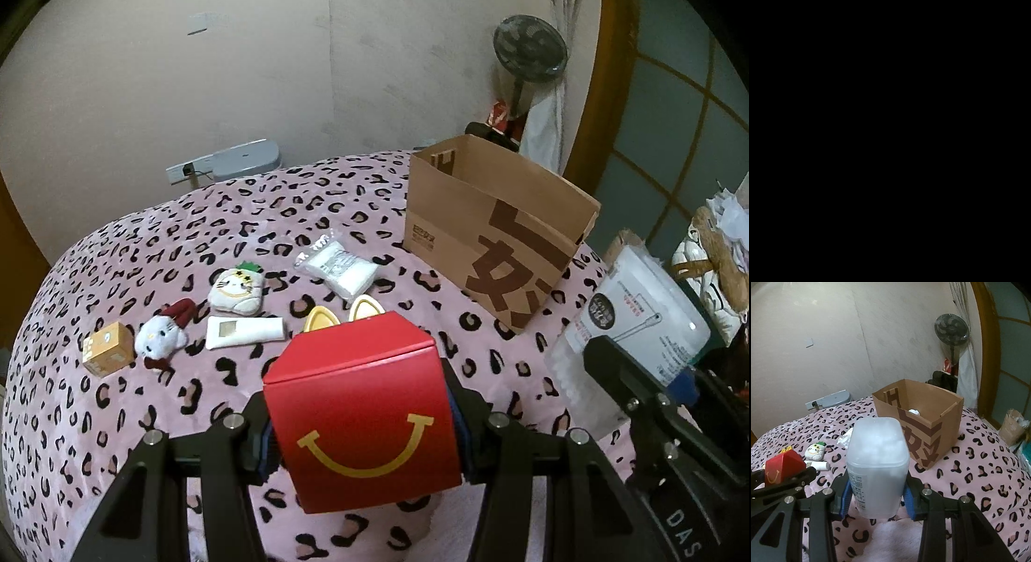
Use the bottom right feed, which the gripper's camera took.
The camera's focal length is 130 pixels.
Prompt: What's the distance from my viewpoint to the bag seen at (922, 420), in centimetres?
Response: 25.4 cm.

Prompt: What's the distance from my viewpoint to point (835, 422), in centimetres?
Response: 61.1 cm.

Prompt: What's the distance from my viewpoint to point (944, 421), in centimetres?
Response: 27.0 cm.

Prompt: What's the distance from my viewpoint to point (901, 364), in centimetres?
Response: 133.5 cm.

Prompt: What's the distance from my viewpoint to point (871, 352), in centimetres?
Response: 119.5 cm.

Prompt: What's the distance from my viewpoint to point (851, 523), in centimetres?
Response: 23.8 cm.

